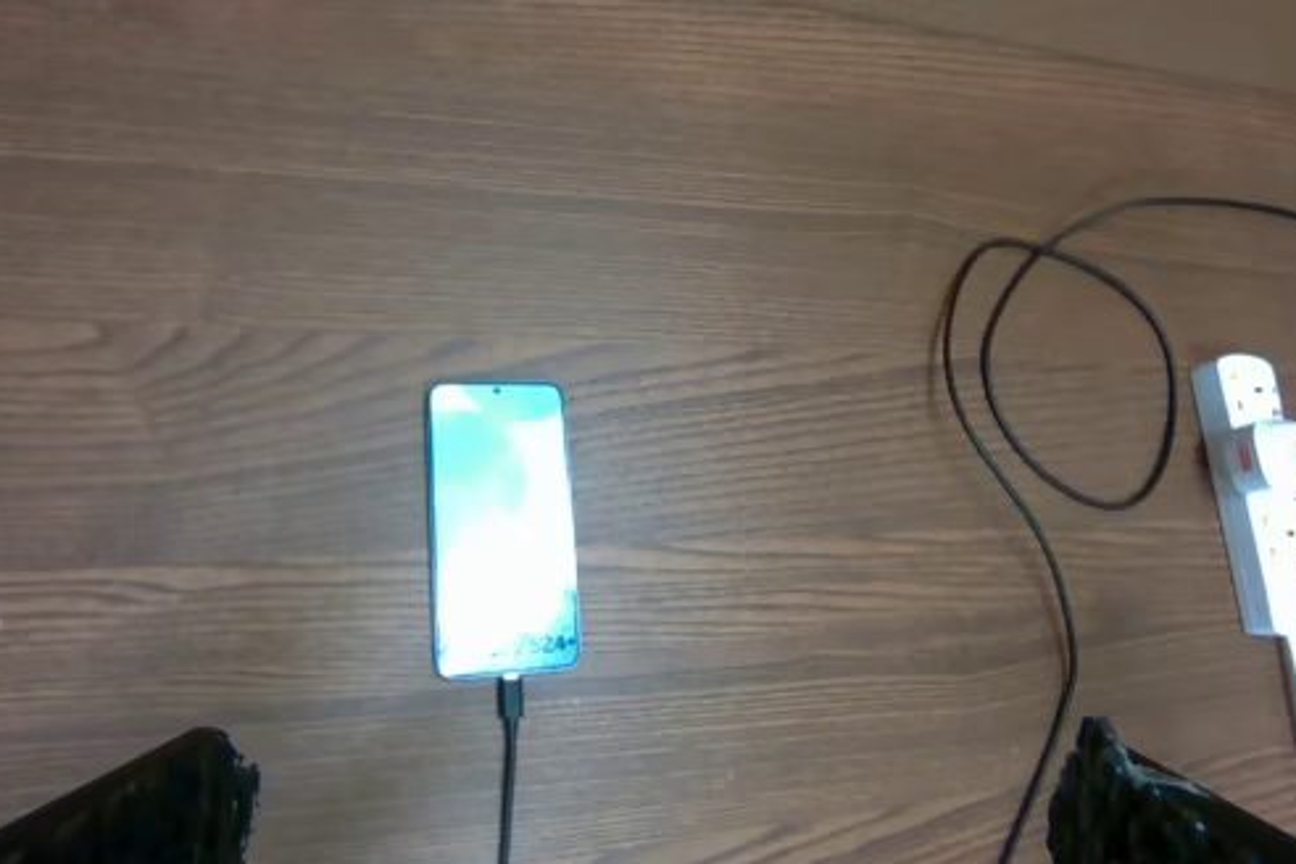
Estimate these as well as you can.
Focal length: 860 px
Query: Teleop here, how wide is the phone @ column 499, row 486 so I can set the jaws?
Result: 7.5 cm
Query: the white socket strip @ column 1278, row 591 or the phone @ column 499, row 486 nearer to camera
Result: The phone
Query: The phone @ column 499, row 486 length?
Result: 15.6 cm
